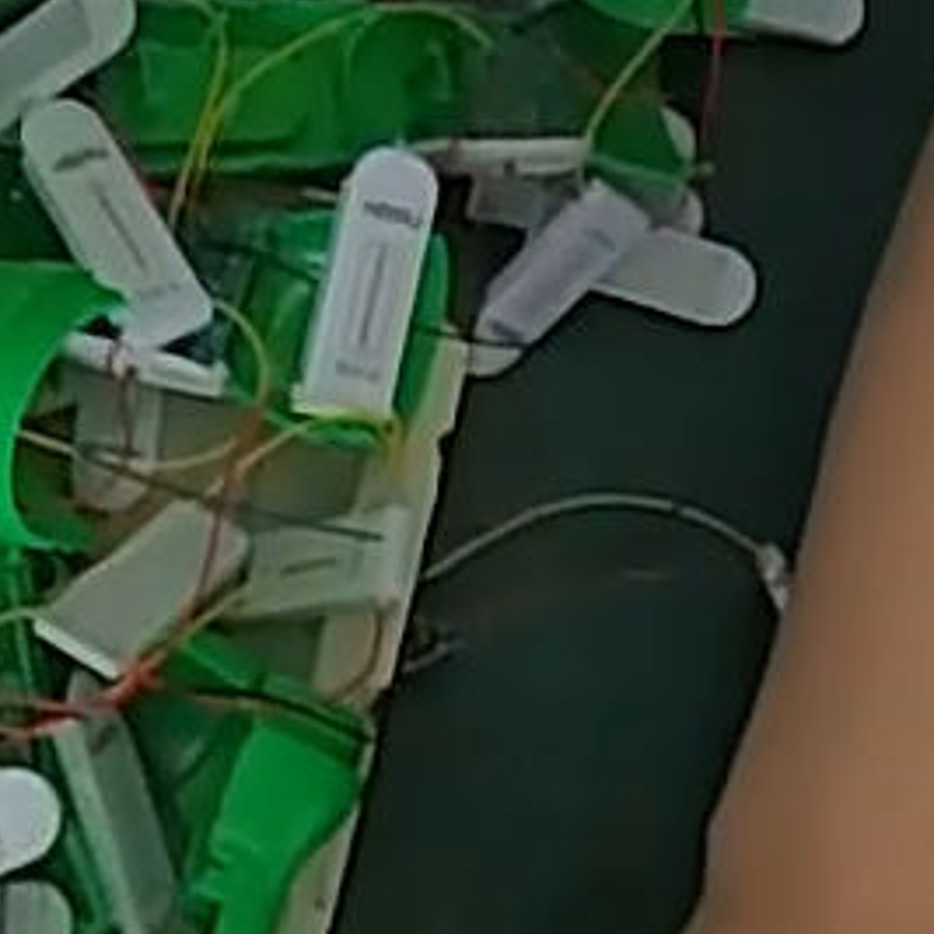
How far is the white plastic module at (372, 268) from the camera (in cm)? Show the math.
Edges: (397, 146), (338, 419)
Actual size ≈ 6.0 cm
Size in the image = √((397 - 338)² + (419 - 146)²) = 279 px
Focal length ≈ 2160 px
Depth = focal length · actual size / size in the image = 2160 · 6.0 / 279 = 46.5 cm
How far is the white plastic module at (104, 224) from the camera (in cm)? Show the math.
Edges: (39, 103), (179, 343)
Actual size ≈ 5.9 cm
Size in the image = √((179 - 39)² + (343 - 103)²) = 278 px
Depth = focal length · actual size / size in the image = 2160 · 5.9 / 278 = 45.8 cm
